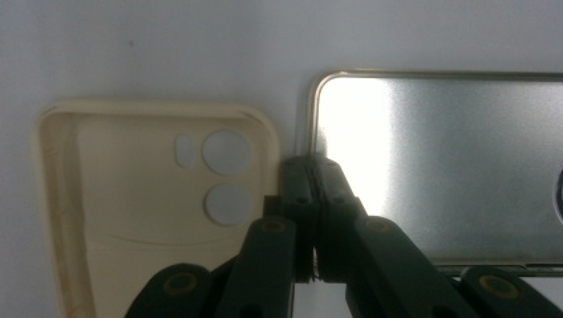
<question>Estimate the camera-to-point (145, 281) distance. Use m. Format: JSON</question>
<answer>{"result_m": 0.121}</answer>
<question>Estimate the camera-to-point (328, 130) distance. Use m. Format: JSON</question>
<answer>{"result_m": 0.108}</answer>
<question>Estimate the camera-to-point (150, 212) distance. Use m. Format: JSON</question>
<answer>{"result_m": 0.113}</answer>
